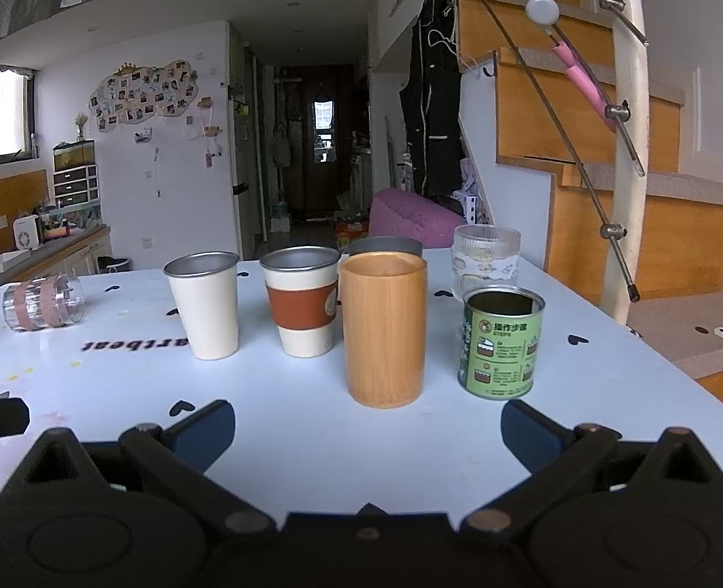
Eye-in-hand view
Depth-wise, of the point at (175, 169) and the point at (341, 147), the nearer is the point at (175, 169).
The camera is separated from the point at (611, 372) by 0.36 meters.
Comparing the point at (477, 229) with the point at (177, 228), the nearer to the camera is the point at (477, 229).
Measured in 3D, the distance from the point at (73, 127) to the point at (611, 372) is 3.49 meters.
The direct distance between the point at (477, 229) and the point at (177, 228) works out to 2.81 meters.
In this image, the depth of the point at (573, 328) is roughly 0.45 meters.
From the viewpoint of this photo, the point at (73, 127) is 2.41 meters away.
